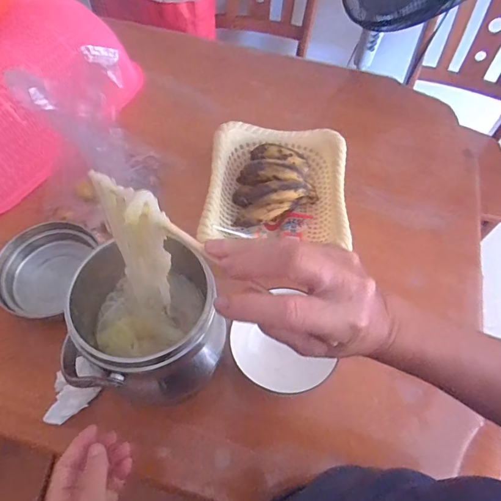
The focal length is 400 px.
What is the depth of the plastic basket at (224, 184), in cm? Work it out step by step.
Edges: (196, 231), (351, 231)
Actual span ~ 25.9 cm
Span in the image = 351 - 196 = 155 px
Distance = focal length * actual span / span in the image = 400 * 25.9 / 155 = 66.8 cm
